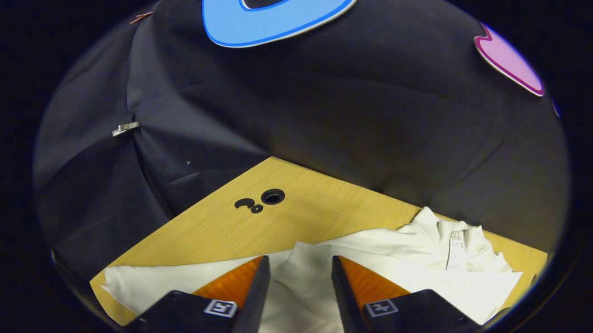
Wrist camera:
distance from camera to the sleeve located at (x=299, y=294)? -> 18.4cm.
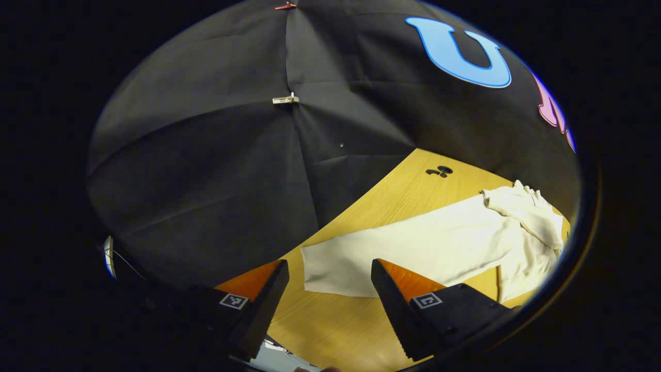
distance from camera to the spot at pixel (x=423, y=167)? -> 46.9cm.
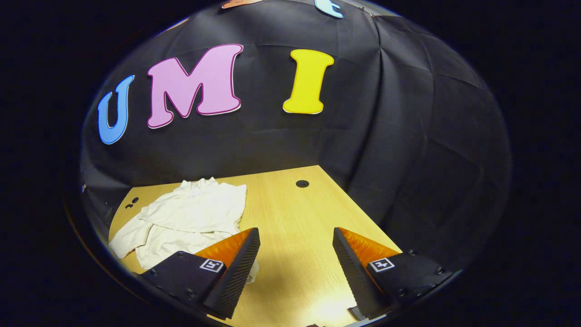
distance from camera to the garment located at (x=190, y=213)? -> 38.2cm.
